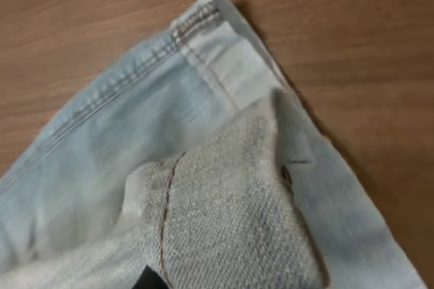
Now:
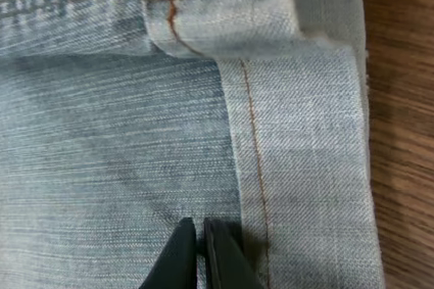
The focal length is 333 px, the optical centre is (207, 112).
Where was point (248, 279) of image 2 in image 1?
on the gripper
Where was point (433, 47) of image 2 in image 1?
[371, 40]
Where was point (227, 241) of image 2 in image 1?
on the gripper
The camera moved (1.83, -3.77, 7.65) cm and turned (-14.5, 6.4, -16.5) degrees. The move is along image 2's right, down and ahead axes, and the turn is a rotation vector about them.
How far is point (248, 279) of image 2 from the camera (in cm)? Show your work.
In image 1: it moves with the camera, so can't triangulate
Depth by eye ~ 6.0 cm
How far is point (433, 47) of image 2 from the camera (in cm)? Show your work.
In image 1: (371, 40)
Lens distortion: small
Corrected for the turn = (371, 40) rotated by (14.5, -6.4, 16.5) degrees = (363, 0)
Parallax in x = 363 - 433 = -70 px
Pixels from centre = 363 - 207 = 156 px
Depth = (focal length * move right - pixels from centre * move ahead) / parallax = (333 * 1.83 - 156 * 7.65) / (-70) = (609.39 - 1193.4) / (-70) = -584.01 / (-70) = 8.3 cm
